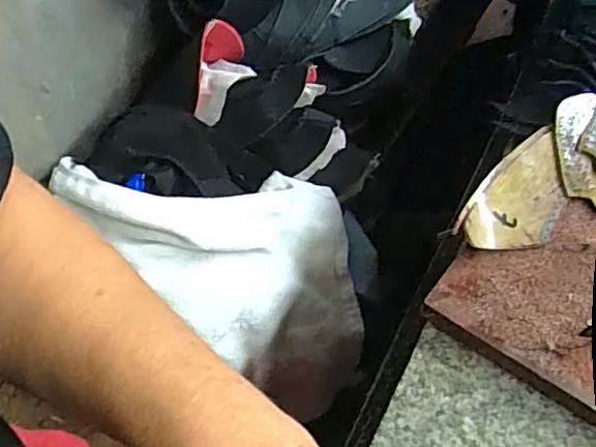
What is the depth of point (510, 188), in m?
0.434
